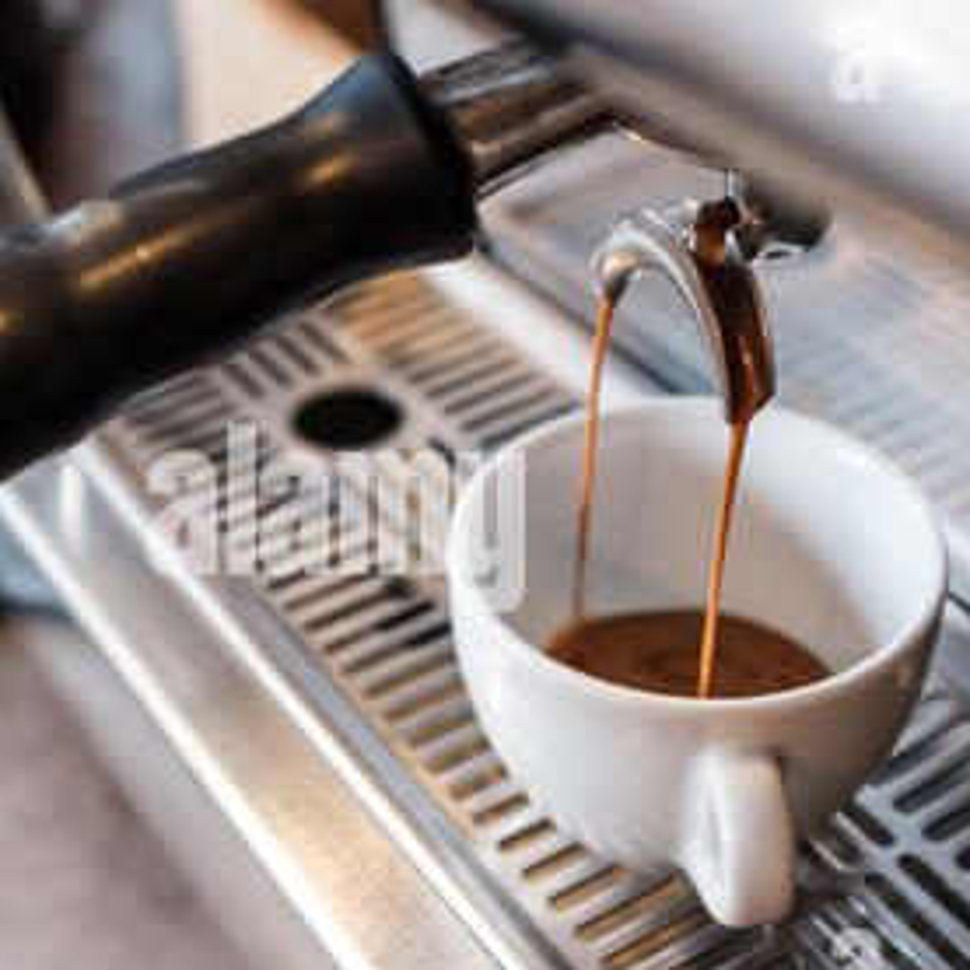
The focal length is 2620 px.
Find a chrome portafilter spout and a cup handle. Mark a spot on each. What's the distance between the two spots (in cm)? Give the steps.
Chrome portafilter spout: pixel (702, 285), depth ≈ 37.7 cm
Cup handle: pixel (740, 838), depth ≈ 40.5 cm
Gap in the image plane ≈ 8.3 cm
Depth gap = 40.5 − 37.7 = 2.8 cm
Straight-line distance = √(gap in the image plane² + depth gap²) = √(8.3² + 2.8²) = 8.8 cm
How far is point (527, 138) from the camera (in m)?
0.369
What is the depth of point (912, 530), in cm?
44.7
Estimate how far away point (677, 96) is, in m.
0.325
